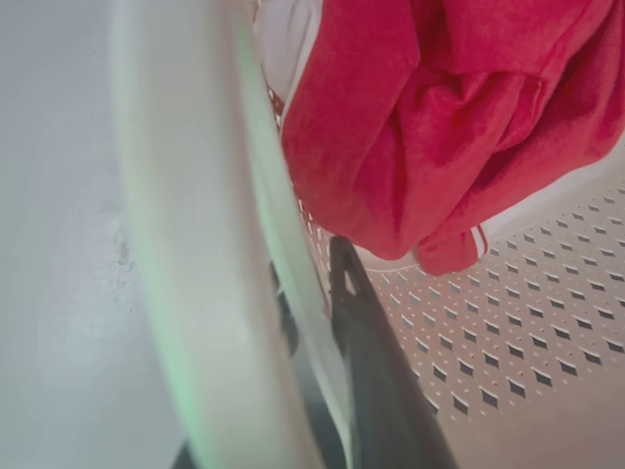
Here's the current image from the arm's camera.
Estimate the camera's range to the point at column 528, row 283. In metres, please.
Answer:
Its depth is about 0.251 m.
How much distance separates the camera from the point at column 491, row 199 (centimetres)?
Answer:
It's 21.3 cm away.
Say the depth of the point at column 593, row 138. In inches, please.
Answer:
It's about 7.4 in away.
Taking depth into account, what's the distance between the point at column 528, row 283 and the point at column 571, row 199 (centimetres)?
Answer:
Approximately 8.2 cm.
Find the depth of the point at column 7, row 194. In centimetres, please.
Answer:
Roughly 28.0 cm.
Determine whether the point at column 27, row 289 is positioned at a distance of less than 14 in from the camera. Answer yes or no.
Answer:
yes
